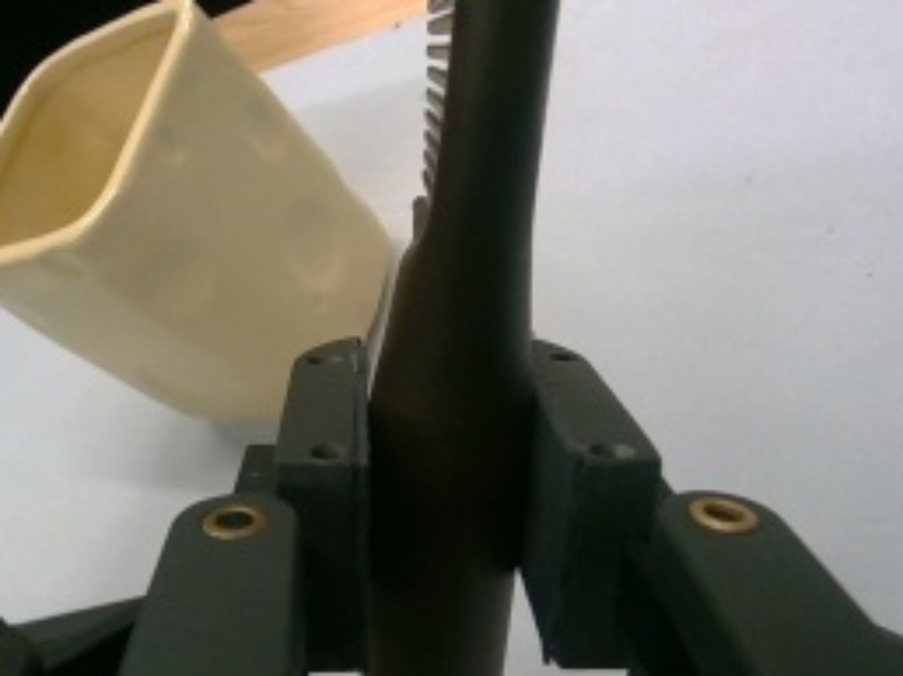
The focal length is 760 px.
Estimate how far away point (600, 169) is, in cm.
24.7
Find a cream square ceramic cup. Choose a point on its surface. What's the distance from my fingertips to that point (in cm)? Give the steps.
Where the fingertips would meet: pixel (439, 478), depth ≈ 11.2 cm
Cream square ceramic cup: pixel (166, 232), depth ≈ 18.8 cm
Forward = object depth - fingertip depth = 18.8 - 11.2 = 7.6 cm
Right of the fingertips ≈ -6.2 cm
Down from the fingertips ≈ -5.5 cm
Total distance = √(forward² + right² + down²) = √(7.6² + (-6.2)² + (-5.5)²) = 11.2 cm
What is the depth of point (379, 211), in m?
0.294
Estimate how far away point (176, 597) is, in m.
0.065
